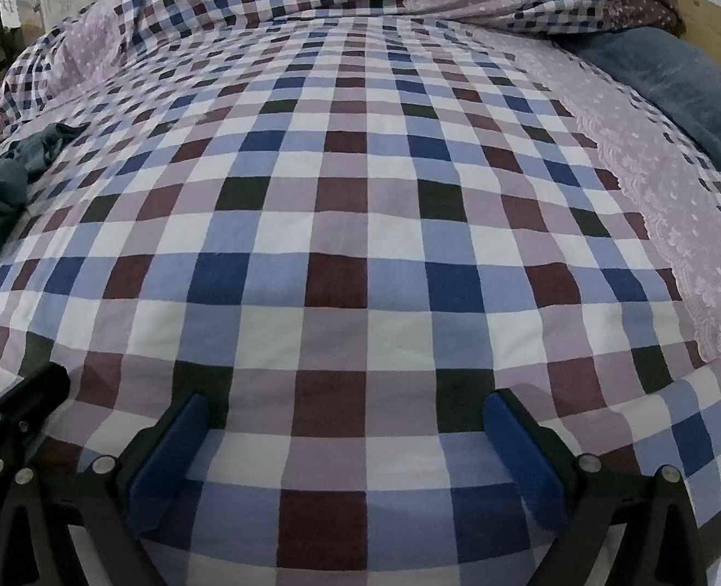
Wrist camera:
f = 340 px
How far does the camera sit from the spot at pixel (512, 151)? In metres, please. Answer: 0.20
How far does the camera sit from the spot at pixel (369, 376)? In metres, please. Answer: 0.12
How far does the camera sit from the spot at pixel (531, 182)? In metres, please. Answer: 0.18
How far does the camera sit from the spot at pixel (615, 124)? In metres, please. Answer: 0.26
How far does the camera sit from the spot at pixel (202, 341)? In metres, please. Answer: 0.12
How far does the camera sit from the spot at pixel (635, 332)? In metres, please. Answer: 0.12
